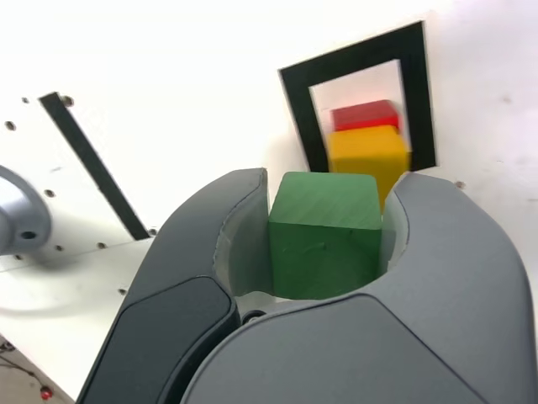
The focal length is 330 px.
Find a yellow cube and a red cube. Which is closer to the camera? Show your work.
Yellow cube: at (374, 151), depth ≈ 17.7 cm
Red cube: at (378, 113), depth ≈ 21.2 cm
Comparison: 17.7 < 21.2
Closer: yellow cube
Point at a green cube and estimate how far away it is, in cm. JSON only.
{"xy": [325, 215], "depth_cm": 11.2}
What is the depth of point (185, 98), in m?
0.25
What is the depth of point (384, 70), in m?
0.23
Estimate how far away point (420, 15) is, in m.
0.21
